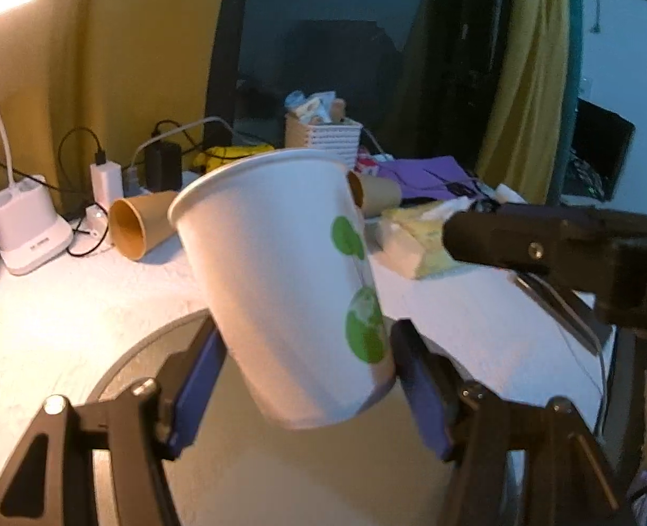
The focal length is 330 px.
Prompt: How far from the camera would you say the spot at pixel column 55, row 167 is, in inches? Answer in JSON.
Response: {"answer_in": 11.4}

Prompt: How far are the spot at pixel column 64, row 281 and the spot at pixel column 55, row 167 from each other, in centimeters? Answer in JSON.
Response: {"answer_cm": 15.6}

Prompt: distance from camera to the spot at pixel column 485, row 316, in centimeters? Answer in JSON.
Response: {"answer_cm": 32.3}

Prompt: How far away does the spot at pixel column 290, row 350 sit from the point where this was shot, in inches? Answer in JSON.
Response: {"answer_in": 3.6}

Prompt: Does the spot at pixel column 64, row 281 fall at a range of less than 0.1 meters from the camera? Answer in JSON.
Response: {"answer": false}

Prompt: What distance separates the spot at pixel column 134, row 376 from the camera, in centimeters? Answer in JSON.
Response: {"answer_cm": 20.3}

